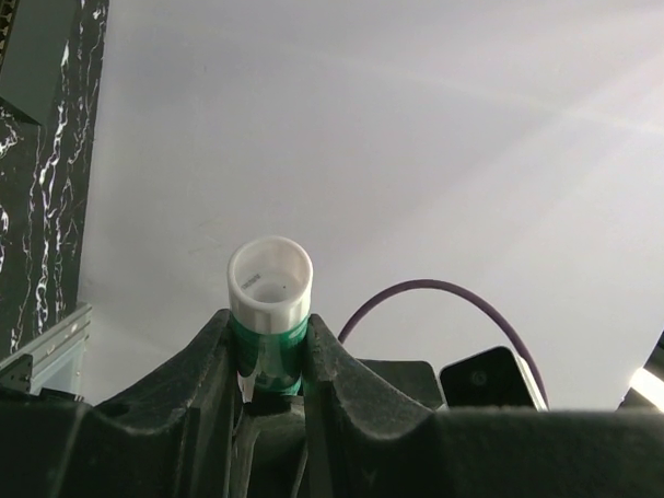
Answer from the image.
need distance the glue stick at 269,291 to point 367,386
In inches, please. Approximately 1.6 in.
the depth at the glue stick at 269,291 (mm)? The camera is 118 mm from the glue stick at 269,291.
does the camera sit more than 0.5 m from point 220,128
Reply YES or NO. YES
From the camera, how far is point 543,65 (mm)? 730 mm from the camera.
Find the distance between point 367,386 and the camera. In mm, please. I'd say 87 mm.
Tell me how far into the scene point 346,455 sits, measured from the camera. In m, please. Its depth is about 0.062 m.
